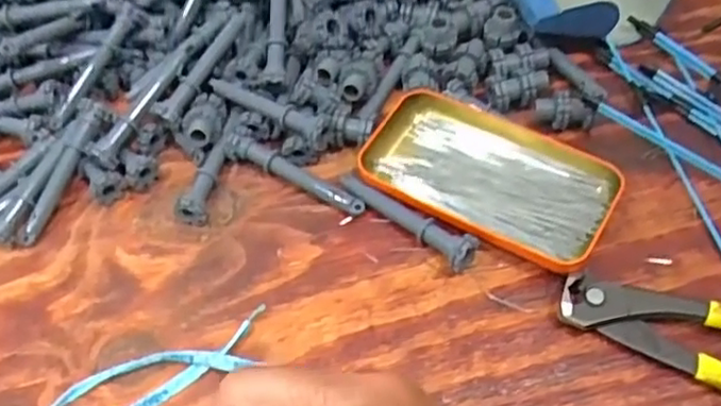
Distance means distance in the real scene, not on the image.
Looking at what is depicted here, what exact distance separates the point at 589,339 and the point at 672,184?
0.390 ft

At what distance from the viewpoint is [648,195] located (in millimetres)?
436

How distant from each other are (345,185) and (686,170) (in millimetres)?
205

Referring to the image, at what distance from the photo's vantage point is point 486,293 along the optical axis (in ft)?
1.315

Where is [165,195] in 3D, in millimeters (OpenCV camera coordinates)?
(-123, -5, 456)

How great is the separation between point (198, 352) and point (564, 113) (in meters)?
0.260

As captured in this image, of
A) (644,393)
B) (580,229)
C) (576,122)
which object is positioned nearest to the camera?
(644,393)

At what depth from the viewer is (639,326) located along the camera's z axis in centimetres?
37.1

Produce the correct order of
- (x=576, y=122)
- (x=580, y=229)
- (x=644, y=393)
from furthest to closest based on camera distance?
(x=576, y=122), (x=580, y=229), (x=644, y=393)

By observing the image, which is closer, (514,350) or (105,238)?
(514,350)

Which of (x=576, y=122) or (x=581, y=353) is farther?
(x=576, y=122)

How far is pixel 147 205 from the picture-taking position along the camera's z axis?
0.453 metres

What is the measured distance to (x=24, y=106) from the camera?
0.485 meters

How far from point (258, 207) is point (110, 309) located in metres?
0.105

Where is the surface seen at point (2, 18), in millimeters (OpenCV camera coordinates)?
(-248, -128, 501)

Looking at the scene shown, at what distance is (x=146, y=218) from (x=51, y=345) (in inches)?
3.63

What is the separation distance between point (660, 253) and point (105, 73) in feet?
1.232

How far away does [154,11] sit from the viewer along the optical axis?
514mm

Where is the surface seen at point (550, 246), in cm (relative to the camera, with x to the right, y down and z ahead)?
(10.8, 2.5, 41.1)

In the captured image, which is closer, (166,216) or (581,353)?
(581,353)

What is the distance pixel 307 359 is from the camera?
0.384 metres

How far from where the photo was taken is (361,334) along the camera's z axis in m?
0.393

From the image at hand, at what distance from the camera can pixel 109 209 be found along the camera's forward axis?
45.5 centimetres
